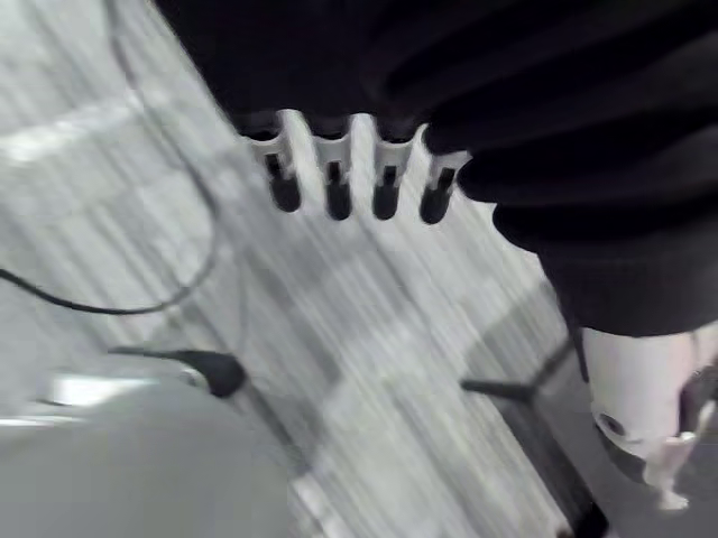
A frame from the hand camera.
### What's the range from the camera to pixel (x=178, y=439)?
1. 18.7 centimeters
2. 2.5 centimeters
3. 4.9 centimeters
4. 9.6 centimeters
1

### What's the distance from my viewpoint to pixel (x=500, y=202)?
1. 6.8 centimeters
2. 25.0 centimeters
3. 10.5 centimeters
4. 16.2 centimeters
1

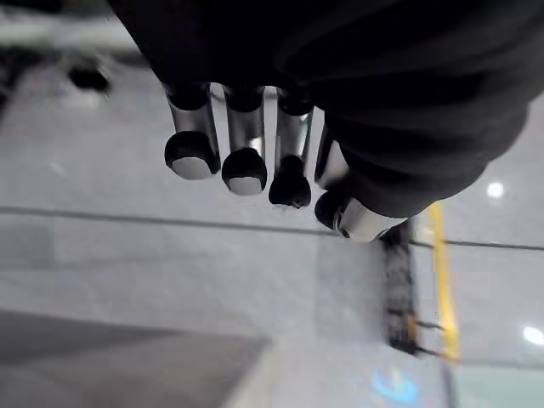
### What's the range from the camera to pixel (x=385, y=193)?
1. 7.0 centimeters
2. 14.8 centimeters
1

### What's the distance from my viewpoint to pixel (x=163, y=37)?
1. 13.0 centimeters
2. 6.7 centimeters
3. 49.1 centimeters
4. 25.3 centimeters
2

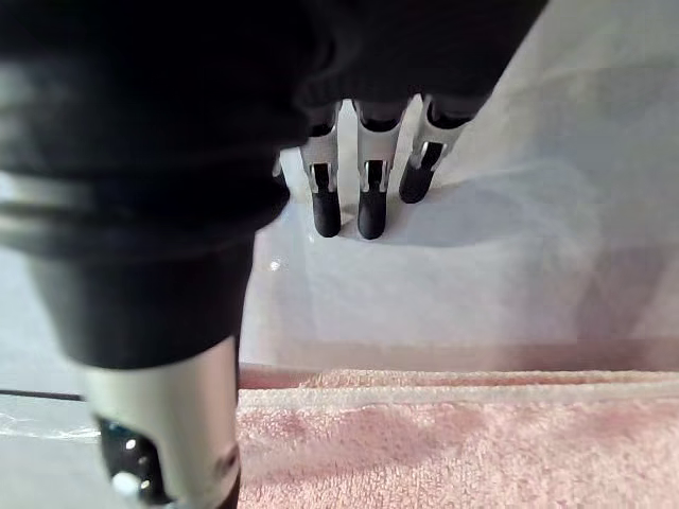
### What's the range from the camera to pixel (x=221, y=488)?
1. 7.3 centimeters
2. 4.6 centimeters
1

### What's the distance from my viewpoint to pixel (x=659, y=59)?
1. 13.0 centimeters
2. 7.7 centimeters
1

